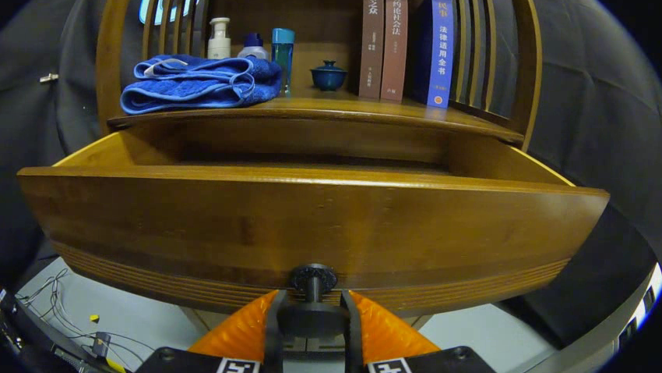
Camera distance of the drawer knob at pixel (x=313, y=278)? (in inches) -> I'd estimate 5.2 inches.
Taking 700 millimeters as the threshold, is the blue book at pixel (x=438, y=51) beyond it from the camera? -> no
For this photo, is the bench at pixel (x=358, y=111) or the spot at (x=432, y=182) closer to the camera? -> The spot at (x=432, y=182), it seems.
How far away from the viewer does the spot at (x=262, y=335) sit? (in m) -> 0.087 meters from the camera.
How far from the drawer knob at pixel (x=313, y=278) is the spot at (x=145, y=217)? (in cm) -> Looks like 10.6 centimeters.
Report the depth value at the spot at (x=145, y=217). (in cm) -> About 11.8 centimeters from the camera.
